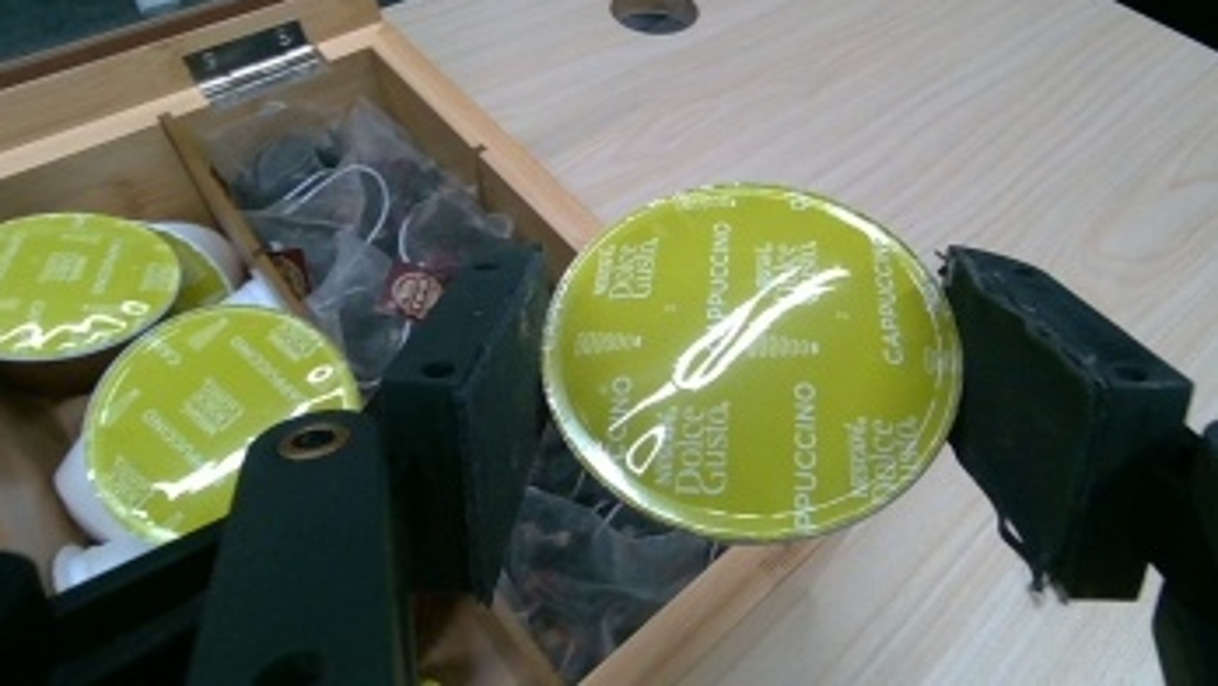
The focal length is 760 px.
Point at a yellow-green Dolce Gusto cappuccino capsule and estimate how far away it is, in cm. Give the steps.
Pixel: (754, 355)
Endpoints: (544, 364), (960, 364)
Size in the image = 960 − 544 = 416 px
Real size ≈ 4.5 cm
Depth = focal length × real size ÷ size in the image = 760 × 4.5 ÷ 416 = 8.2 cm
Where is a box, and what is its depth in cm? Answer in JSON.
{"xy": [75, 127], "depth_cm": 23.0}
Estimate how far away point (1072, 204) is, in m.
0.350
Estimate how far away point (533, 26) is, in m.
0.411
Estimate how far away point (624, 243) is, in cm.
9.2
